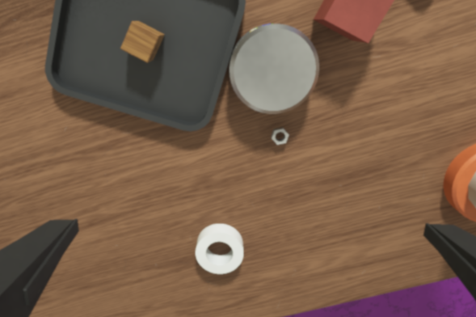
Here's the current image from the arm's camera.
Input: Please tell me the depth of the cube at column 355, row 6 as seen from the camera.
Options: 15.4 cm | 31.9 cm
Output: 31.9 cm
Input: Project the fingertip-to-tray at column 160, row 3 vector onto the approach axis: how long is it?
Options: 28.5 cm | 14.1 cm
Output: 28.5 cm
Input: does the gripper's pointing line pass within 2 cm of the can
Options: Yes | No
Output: No
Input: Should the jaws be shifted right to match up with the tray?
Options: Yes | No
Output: No
